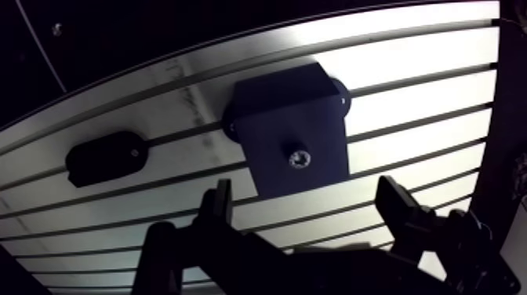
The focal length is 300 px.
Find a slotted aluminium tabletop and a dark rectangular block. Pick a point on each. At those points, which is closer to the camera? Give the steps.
Slotted aluminium tabletop: at (423, 70), depth ≈ 24.9 cm
Dark rectangular block: at (274, 110), depth ≈ 19.6 cm
Comparison: 19.6 < 24.9
Answer: dark rectangular block
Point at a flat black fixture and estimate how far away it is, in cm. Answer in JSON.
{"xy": [106, 157], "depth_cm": 28.0}
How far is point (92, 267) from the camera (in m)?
0.416
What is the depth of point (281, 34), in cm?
23.3
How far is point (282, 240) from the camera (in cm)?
37.6
